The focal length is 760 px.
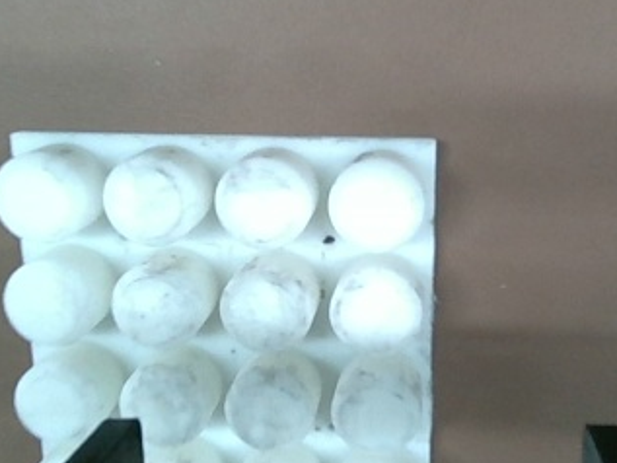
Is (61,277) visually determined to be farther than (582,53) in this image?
Yes

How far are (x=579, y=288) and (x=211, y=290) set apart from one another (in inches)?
4.42

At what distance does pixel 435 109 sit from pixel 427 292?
0.06 m

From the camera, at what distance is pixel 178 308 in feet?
0.75

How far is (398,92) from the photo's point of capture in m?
0.22

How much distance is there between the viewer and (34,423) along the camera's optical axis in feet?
0.81

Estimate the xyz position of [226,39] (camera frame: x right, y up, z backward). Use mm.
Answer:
(-24, 57, -223)

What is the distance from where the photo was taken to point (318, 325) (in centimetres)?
24.1

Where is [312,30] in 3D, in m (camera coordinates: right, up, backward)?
(0.001, 0.059, -0.218)

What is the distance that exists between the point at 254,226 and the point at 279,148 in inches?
0.98

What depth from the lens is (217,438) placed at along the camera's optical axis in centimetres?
25.9

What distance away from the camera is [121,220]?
221mm

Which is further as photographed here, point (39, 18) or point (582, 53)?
point (39, 18)

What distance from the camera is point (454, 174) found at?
223 millimetres

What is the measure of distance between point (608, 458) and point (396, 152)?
0.11m

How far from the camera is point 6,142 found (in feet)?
0.80

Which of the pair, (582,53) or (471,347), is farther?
(471,347)

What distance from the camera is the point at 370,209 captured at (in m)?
0.21

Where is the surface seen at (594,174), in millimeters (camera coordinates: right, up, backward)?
(85, 17, -215)

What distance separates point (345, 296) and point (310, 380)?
3.4 centimetres

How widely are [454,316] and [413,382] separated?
0.03 meters
